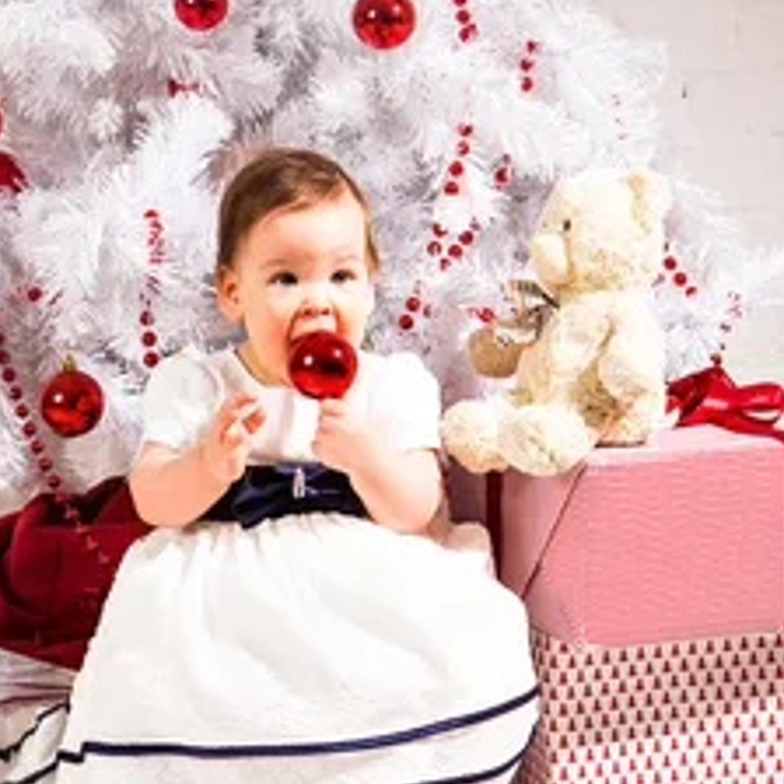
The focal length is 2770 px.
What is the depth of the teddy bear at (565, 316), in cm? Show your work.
Edge pixels: (563, 180), (563, 475)
Actual size ~ 23.7 cm
Apparent size = 475 - 180 = 295 px
Depth = focal length * actual size / apparent size = 2770 * 23.7 / 295 = 222.5 cm
